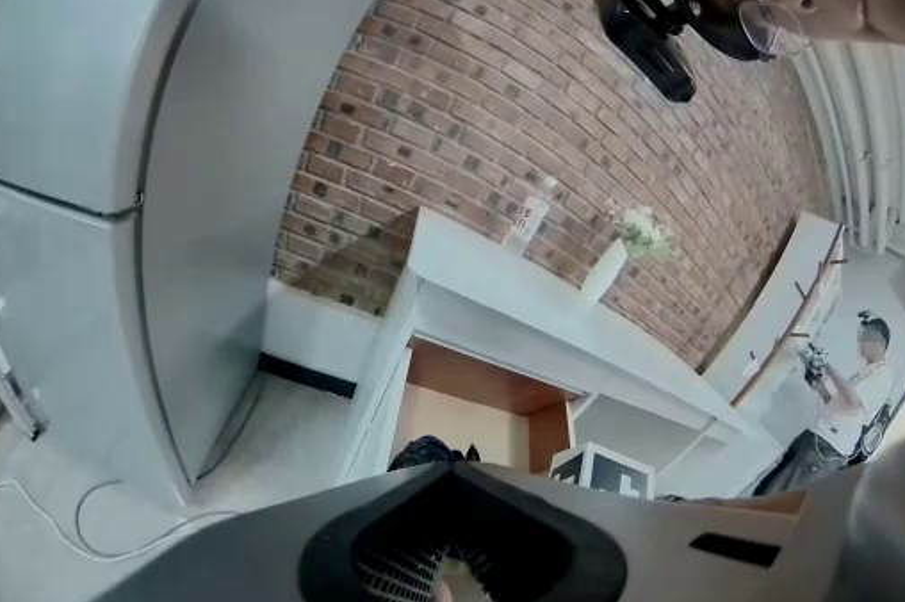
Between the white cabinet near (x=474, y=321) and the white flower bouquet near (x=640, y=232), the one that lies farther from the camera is the white flower bouquet.
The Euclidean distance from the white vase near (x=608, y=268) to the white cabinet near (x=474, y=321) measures 24.8 inches.
